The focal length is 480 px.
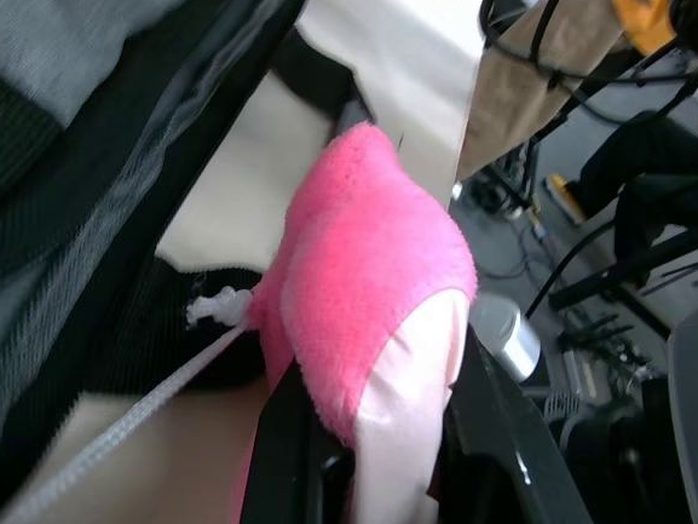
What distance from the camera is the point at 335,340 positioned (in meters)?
0.058

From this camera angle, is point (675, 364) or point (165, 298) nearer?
point (165, 298)

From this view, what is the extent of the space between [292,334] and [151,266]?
65mm

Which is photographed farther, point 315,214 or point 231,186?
point 231,186

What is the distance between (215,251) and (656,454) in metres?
0.219

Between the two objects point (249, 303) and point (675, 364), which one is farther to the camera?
point (675, 364)

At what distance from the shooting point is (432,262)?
62mm

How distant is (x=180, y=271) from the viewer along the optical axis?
0.116m

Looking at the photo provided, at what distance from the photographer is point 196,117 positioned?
14.6cm

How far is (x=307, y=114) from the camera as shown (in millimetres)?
184

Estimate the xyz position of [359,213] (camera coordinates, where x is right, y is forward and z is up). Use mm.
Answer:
(1, 67, 7)

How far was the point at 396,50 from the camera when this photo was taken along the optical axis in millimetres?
239

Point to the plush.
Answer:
(373, 288)

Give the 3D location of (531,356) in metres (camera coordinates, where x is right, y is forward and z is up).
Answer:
(0.155, 0.408, -0.080)

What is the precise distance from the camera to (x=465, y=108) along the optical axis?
0.819 feet

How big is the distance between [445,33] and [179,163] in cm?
20.9

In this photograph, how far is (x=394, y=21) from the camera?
0.834 feet

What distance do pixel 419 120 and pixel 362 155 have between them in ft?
0.486
